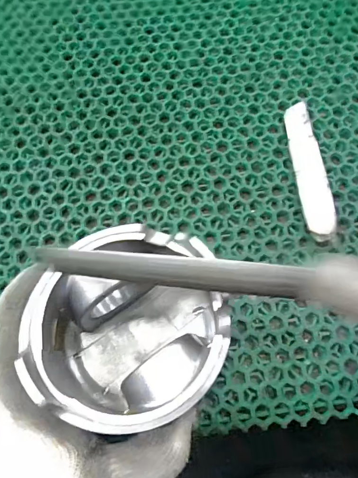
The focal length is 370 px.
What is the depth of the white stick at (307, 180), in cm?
26.7
